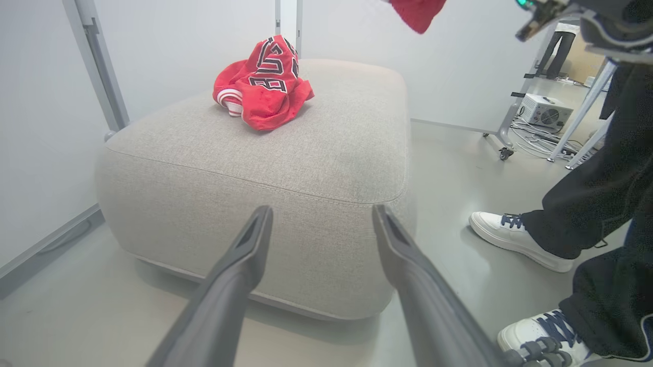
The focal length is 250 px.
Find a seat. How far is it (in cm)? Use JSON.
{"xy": [265, 152], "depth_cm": 34.6}
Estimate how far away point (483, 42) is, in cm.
96.3
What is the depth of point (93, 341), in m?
0.410
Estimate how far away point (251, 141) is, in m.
0.361
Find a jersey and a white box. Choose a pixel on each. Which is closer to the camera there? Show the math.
Jersey: pixel (261, 84), depth ≈ 38.6 cm
White box: pixel (543, 109), depth ≈ 143.5 cm
Compare the depths: 38.6 < 143.5
Closer: jersey
